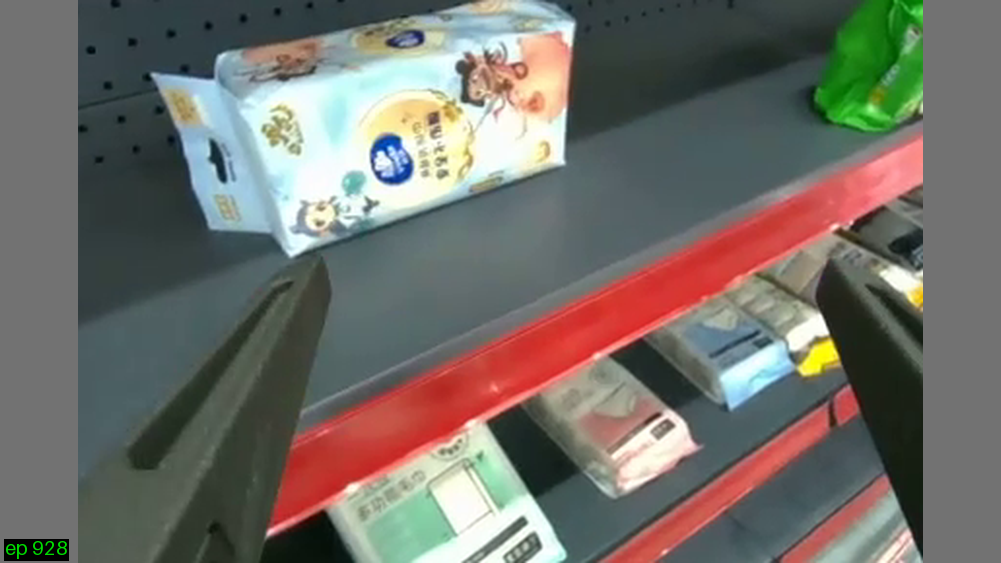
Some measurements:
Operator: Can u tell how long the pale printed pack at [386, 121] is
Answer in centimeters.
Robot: 25.9 cm
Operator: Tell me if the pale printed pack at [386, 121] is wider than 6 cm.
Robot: Yes
